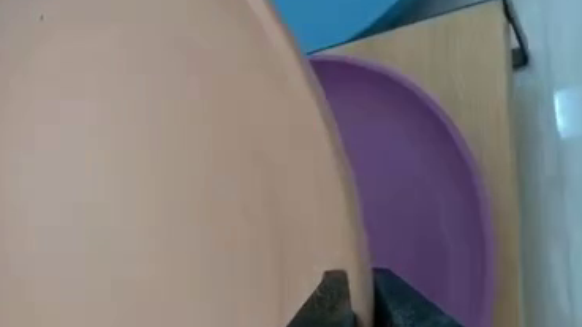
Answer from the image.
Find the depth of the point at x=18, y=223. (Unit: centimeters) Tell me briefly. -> Looks like 17 cm.
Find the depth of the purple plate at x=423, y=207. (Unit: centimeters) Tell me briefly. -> Looks like 17 cm.
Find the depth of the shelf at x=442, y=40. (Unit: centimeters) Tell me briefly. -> Looks like 19 cm.
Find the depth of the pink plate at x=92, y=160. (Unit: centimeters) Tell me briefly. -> Looks like 15 cm.
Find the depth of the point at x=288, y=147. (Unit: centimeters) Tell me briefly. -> Looks like 11 cm.
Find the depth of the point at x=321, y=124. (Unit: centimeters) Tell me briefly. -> Looks like 8 cm.
